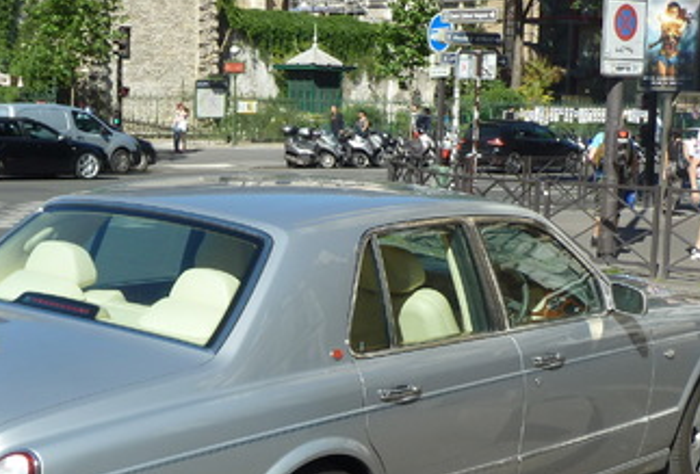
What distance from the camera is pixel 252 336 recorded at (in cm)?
495

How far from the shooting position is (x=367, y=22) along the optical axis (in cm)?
7162

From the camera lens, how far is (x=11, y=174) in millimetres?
33531

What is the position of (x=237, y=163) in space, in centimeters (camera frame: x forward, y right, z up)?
(4410, -332, 217)

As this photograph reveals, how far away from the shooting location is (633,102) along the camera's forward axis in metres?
62.1

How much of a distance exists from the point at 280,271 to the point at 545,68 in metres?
66.7

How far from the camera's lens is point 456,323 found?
578cm

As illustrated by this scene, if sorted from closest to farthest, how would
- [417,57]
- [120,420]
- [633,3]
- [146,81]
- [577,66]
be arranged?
1. [120,420]
2. [633,3]
3. [417,57]
4. [146,81]
5. [577,66]

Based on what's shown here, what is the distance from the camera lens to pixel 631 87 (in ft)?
196

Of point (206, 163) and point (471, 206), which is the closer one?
point (471, 206)

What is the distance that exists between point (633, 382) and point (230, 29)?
59.5 meters

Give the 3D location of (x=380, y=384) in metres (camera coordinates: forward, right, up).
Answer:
(5.25, 0.11, -0.52)

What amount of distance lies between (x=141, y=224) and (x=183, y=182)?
647mm

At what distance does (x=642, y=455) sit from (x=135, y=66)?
185ft

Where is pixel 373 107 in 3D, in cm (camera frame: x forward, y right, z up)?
(6187, 95, 530)

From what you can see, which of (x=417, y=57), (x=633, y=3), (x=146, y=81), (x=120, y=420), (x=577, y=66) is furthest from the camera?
(x=577, y=66)

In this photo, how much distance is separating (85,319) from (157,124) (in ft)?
178

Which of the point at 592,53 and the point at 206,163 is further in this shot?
the point at 592,53

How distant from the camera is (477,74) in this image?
82.6 ft

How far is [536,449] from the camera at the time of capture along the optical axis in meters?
6.00

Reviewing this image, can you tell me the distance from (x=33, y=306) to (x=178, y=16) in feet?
191

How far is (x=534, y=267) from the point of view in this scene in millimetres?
6344

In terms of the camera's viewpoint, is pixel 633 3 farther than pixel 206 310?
Yes
